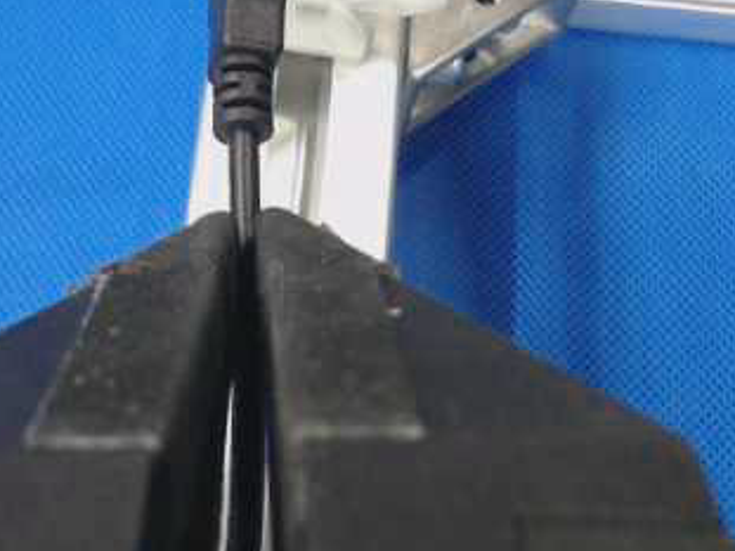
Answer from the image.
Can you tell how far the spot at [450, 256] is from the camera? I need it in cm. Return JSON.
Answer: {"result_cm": 24.7}
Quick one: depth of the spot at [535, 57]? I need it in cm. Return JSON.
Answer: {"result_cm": 26.5}
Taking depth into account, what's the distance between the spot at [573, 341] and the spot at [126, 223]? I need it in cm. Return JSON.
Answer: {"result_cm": 7.4}
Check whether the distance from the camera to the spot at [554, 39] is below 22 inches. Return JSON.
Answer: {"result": true}
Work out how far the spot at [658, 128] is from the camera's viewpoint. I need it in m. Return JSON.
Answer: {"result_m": 0.261}
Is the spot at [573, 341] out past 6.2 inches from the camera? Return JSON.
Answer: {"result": true}
